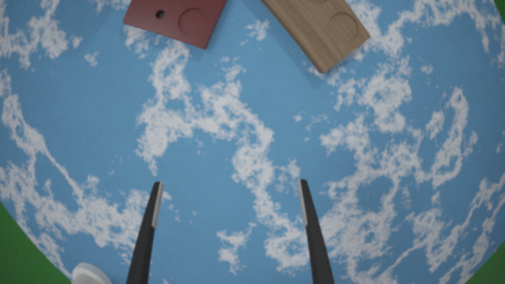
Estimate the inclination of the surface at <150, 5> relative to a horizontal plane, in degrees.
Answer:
approximately 0°
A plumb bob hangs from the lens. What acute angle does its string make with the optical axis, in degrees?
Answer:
approximately 14°
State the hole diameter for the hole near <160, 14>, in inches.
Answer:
approximately 0.5 inches
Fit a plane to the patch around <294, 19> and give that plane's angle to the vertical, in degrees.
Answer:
approximately 90°
